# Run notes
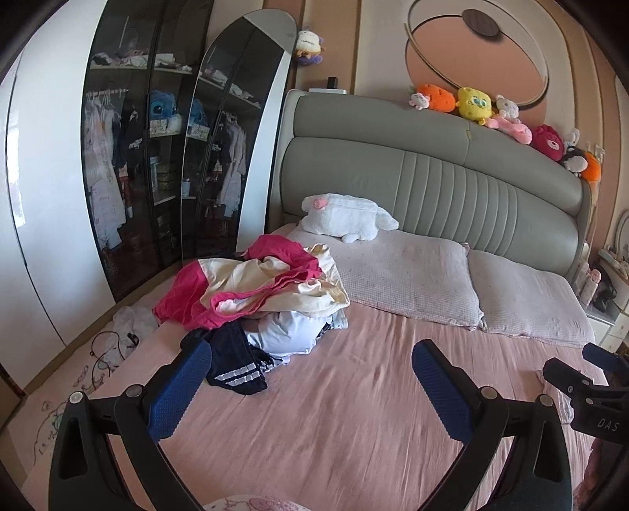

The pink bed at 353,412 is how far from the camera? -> 34.1 cm.
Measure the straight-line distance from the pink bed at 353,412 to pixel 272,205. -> 86.0 cm.
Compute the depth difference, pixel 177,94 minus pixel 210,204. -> -52.2 cm.
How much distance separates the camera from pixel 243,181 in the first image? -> 166.9 cm.
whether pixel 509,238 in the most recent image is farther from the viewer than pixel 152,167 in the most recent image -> No.
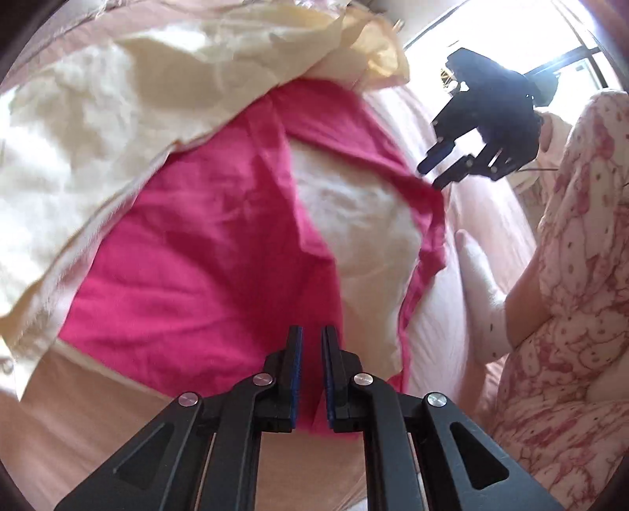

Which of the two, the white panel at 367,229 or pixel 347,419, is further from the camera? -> The white panel at 367,229.
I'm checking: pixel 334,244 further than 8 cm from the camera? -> Yes.
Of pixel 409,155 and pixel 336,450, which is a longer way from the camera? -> Pixel 409,155.
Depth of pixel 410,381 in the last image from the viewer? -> 18.8 cm.
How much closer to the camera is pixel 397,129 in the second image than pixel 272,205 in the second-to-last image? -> 72.4 cm.
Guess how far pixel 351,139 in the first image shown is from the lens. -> 88.8 cm.
